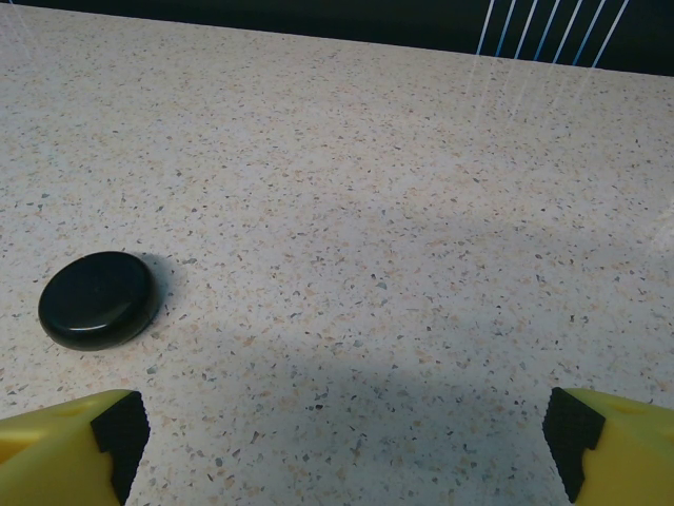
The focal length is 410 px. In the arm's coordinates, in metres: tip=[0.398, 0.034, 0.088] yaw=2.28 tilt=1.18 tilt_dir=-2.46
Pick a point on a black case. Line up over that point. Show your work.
Black case: pixel (98, 299)
Spot straight below the gripper: (334, 489)
Gap right in the picture ~ -0.104 m
Gap up in the picture ~ 0.069 m
Picture right, in the arm's axes = (cos(yaw), sin(yaw)) = (cos(2.28), sin(2.28)) = (-0.651, 0.759)
Picture up, in the arm's axes = (-sin(yaw), cos(yaw)) = (-0.759, -0.651)
Move = gap right * picture right + gap up * picture up = -0.104 * (-0.651, 0.759) + 0.069 * (-0.759, -0.651) = (0.015, -0.124) m
Target = tip + move = (0.398, 0.034) + (0.015, -0.124) = (0.413, -0.090) m
Distance to move = sqrt(0.015**2 + (-0.124)**2) = 0.125 m
Lined up before the move (within 0.02 m)? 0.125 >= 0.02, so no
